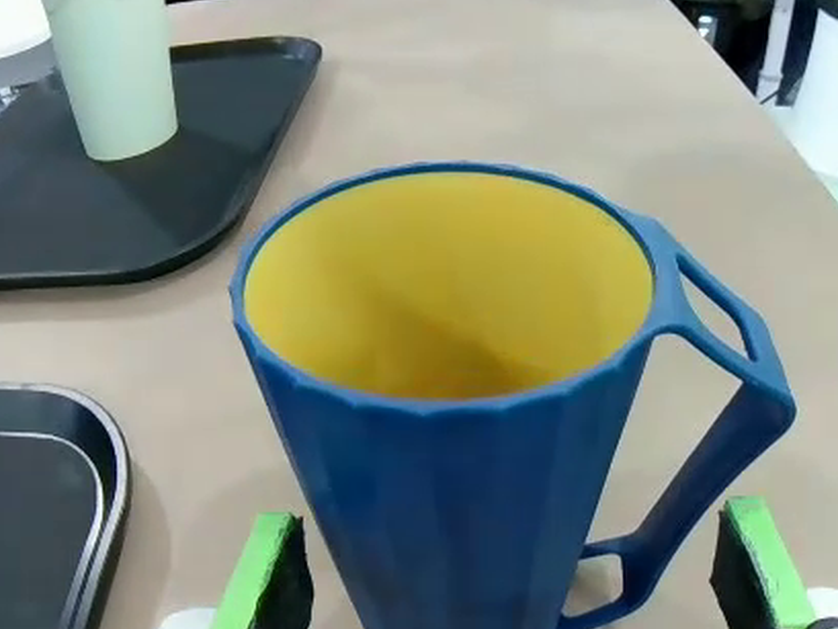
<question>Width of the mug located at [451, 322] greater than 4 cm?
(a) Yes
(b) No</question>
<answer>a</answer>
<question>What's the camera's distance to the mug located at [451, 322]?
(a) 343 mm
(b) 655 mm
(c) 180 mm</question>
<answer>c</answer>
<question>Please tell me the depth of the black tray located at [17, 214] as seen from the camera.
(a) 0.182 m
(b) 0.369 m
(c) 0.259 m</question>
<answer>b</answer>
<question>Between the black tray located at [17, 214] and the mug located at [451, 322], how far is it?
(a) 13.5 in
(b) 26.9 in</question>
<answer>a</answer>
